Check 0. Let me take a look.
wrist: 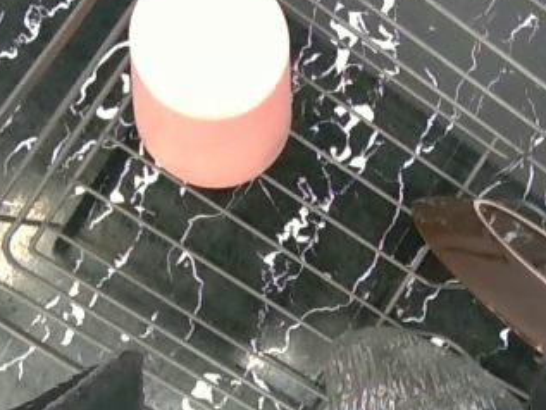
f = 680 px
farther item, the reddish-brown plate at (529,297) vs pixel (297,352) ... Pixel (297,352)
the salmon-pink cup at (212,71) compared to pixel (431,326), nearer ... The salmon-pink cup at (212,71)
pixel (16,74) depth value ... 0.415 m
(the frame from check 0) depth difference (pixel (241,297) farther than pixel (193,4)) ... 0.145 m
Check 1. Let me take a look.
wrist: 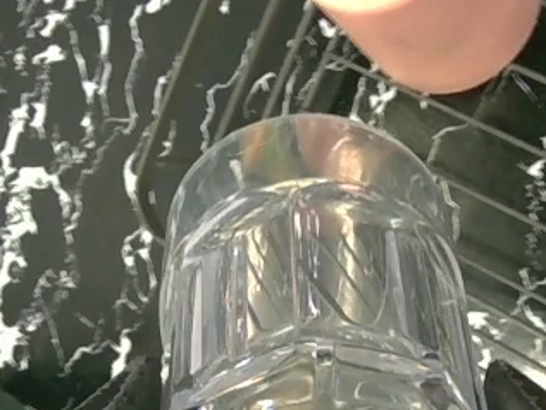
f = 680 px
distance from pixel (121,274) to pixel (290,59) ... 0.169 m
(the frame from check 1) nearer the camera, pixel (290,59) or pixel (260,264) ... Pixel (260,264)
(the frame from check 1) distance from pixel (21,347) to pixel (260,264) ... 0.381 m
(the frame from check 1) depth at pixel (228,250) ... 0.145 m
